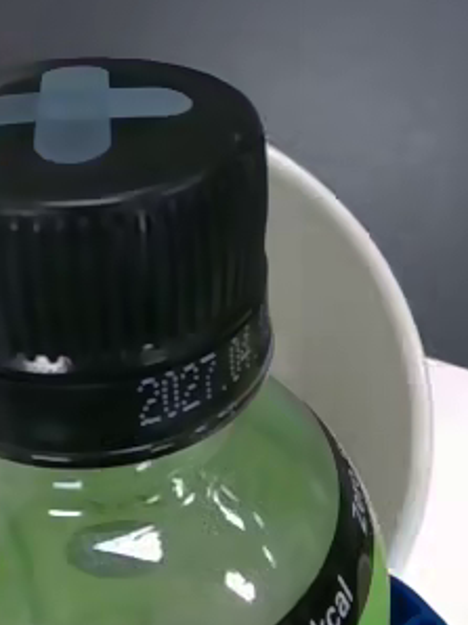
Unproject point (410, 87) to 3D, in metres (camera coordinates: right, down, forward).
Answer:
(0.254, -0.329, 1.242)

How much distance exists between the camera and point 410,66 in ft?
4.085

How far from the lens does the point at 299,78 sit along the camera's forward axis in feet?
4.108

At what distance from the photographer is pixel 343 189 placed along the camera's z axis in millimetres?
1230

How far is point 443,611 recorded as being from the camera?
0.465m

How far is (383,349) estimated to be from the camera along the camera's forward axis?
0.271m

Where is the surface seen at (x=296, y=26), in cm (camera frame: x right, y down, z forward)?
(9.3, -43.2, 126.2)

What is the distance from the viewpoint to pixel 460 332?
3.913 ft

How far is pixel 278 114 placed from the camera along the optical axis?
1.247 m

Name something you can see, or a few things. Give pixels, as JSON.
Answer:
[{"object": "plastic bottle", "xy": [103, 571]}]

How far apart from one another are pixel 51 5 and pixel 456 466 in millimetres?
1079

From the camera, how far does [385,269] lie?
10.24 inches

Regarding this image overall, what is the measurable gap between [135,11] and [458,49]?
48.7 cm
